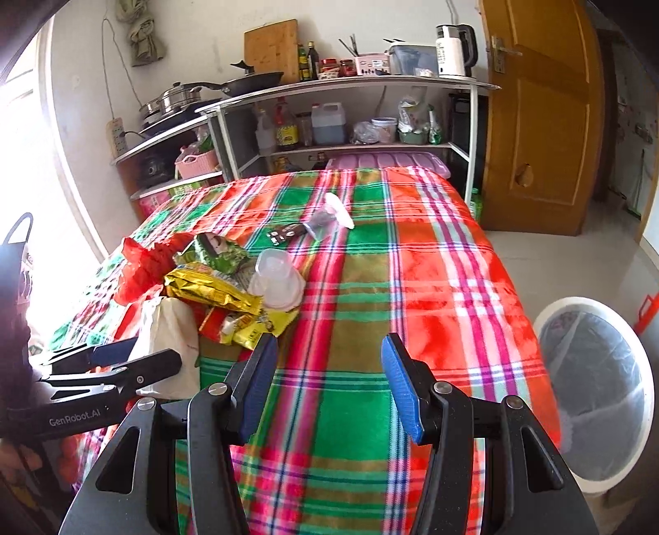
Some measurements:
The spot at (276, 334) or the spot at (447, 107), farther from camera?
The spot at (447, 107) is the more distant one.
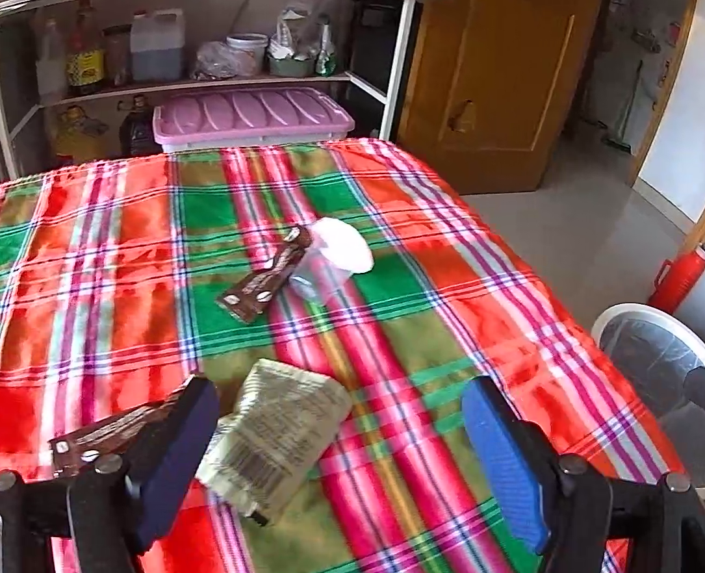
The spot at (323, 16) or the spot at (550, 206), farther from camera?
The spot at (550, 206) is the more distant one.
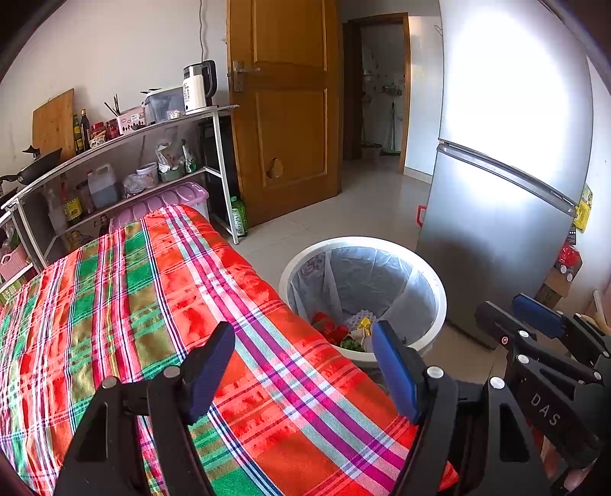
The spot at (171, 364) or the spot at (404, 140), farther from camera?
The spot at (404, 140) is the more distant one.
